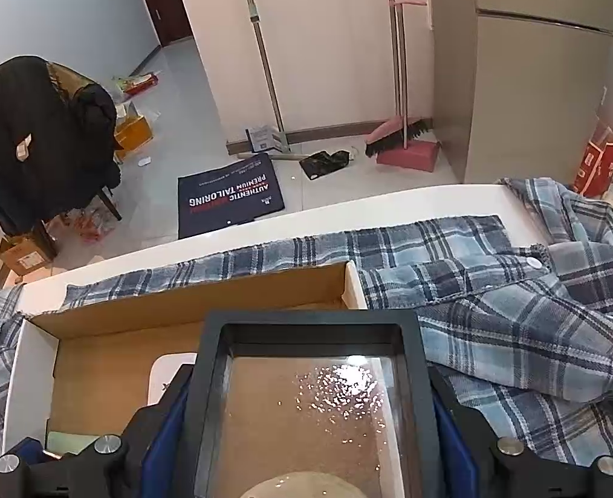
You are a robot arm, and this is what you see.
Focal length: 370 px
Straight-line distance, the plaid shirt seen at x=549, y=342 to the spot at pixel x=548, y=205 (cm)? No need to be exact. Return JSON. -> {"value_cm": 14}
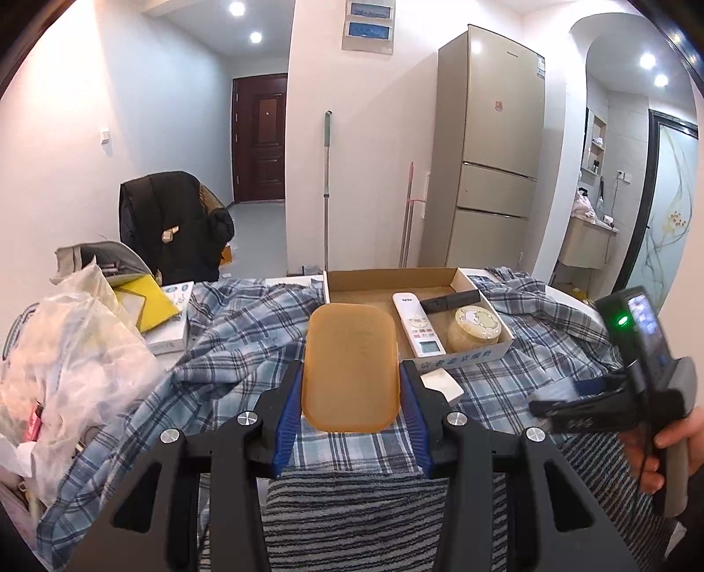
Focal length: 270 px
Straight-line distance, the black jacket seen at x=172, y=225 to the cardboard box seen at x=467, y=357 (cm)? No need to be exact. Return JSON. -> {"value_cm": 142}
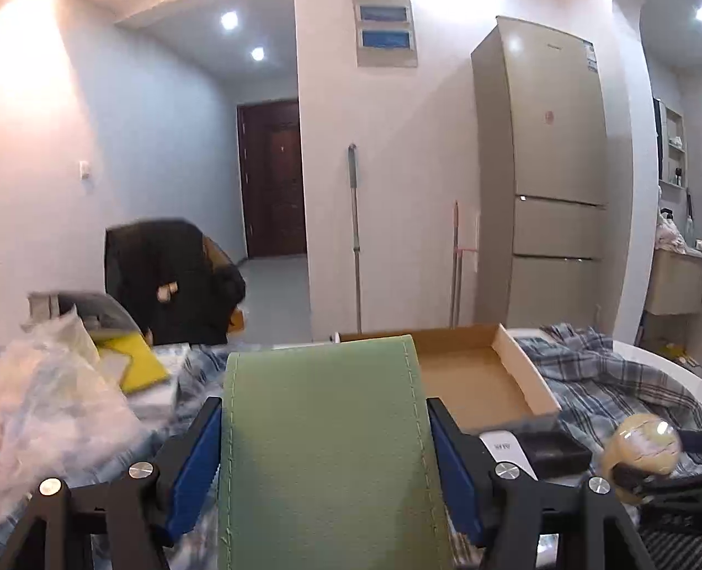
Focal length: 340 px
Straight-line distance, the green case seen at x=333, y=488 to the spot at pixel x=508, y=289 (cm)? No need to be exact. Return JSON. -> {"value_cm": 149}
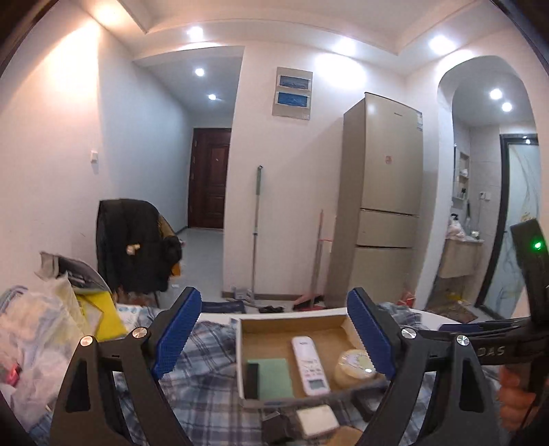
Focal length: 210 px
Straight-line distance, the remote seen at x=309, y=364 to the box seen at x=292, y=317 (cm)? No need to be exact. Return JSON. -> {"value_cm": 11}
